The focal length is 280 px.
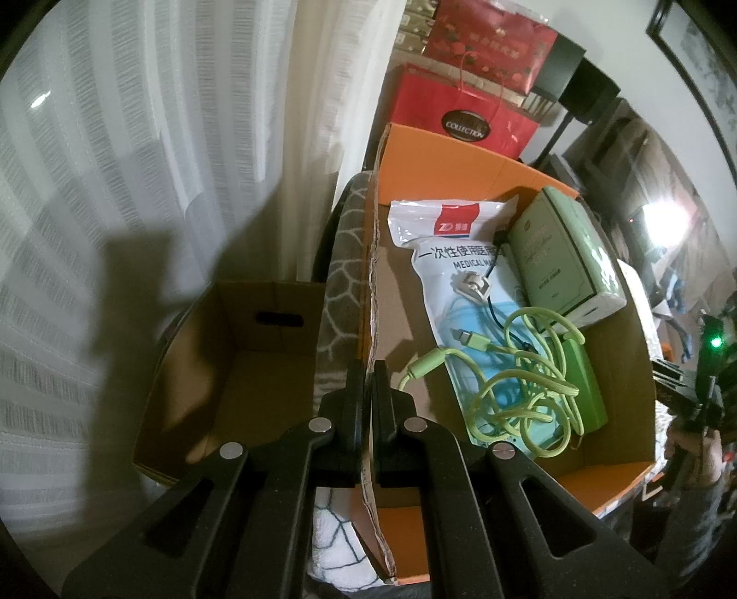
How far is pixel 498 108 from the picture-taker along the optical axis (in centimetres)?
44.8

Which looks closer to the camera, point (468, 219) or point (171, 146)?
point (171, 146)

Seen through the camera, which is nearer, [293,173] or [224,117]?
[224,117]

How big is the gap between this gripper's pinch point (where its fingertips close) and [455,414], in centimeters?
10.7

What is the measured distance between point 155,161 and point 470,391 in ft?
1.010

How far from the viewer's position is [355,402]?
0.299ft

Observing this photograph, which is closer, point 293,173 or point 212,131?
point 212,131

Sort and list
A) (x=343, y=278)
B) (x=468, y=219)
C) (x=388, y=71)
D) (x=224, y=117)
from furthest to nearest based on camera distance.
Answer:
(x=388, y=71)
(x=468, y=219)
(x=224, y=117)
(x=343, y=278)

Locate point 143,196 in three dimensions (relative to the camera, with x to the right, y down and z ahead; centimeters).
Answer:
(-18.8, -8.8, 17.4)

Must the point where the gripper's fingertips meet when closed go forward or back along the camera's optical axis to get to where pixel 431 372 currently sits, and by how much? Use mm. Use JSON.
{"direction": "forward", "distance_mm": 77}

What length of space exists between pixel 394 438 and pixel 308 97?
0.275m

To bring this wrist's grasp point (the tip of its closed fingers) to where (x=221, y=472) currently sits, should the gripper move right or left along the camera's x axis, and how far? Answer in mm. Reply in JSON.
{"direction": "left", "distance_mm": 37}

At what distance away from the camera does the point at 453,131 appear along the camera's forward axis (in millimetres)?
521

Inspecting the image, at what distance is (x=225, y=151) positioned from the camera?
0.758 feet

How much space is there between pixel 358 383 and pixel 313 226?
30.8 cm

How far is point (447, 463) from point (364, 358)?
6.0 cm

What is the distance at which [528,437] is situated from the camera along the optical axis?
0.536 ft

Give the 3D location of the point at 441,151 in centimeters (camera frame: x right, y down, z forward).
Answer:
(6.8, -13.4, 22.6)

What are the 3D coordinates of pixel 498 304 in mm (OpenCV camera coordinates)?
(113, 4, 224)

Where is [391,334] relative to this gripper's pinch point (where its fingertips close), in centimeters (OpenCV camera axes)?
(2.0, -0.8, 8.7)

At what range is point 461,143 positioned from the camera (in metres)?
0.218

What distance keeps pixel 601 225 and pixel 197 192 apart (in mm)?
1054

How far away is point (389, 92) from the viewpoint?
0.480 meters

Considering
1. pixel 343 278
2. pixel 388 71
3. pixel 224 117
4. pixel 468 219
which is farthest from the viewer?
pixel 388 71

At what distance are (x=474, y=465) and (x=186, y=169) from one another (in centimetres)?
31.6

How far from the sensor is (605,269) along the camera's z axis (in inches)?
7.16

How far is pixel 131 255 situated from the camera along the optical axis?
0.654ft
